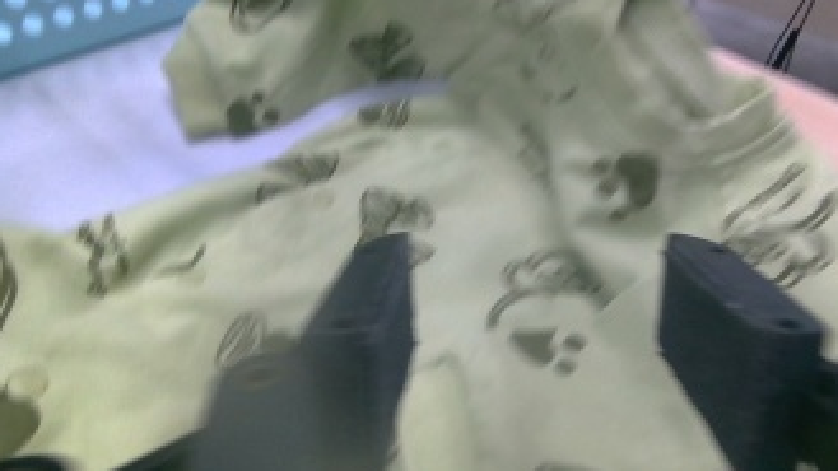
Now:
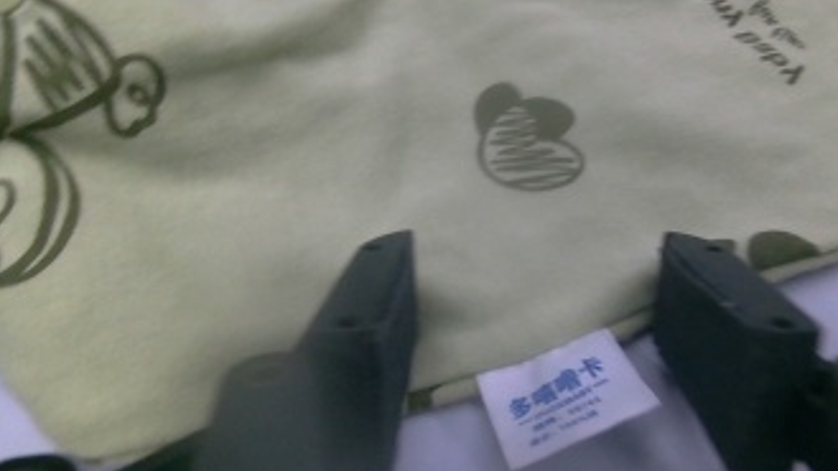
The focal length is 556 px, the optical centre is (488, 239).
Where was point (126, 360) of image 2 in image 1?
out of view
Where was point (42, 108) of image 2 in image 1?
out of view
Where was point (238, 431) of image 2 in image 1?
on the gripper
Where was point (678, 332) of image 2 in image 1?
on the gripper
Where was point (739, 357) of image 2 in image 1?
on the gripper
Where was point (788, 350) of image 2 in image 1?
on the gripper
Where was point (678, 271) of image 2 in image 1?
on the gripper
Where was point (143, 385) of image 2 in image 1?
out of view
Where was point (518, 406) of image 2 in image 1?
out of view
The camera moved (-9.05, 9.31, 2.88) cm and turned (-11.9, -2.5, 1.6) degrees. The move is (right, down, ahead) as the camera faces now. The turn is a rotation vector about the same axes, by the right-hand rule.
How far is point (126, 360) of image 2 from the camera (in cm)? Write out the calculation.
Match in image 1: out of view, so can't triangulate
Depth by eye ~ 9.1 cm
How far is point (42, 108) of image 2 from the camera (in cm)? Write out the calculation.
Match in image 1: out of view, so can't triangulate
Depth by eye ~ 11.3 cm
